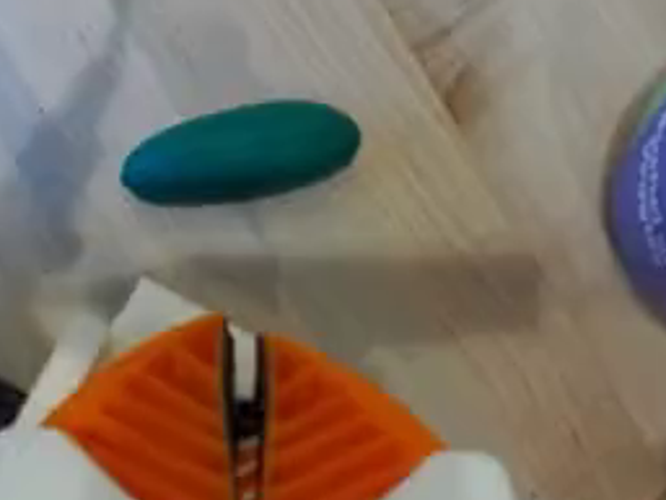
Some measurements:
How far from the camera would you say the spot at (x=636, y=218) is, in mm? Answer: 352mm.
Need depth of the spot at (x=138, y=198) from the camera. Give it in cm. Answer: Roughly 35.8cm.
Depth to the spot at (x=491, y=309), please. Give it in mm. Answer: Its depth is about 384mm.
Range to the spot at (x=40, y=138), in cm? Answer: 36.8cm, roughly.
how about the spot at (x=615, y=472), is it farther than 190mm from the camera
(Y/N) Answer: Y.
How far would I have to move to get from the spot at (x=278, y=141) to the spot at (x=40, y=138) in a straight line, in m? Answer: 0.098m
